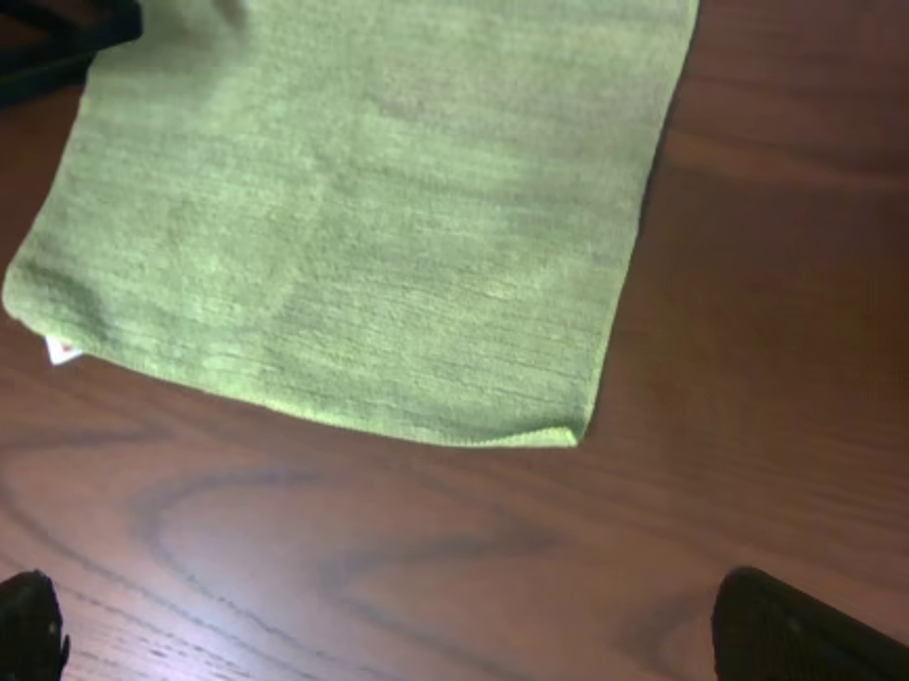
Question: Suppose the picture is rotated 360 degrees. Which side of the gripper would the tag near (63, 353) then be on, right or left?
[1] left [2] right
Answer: 1

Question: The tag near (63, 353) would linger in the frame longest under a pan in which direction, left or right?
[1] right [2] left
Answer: 2

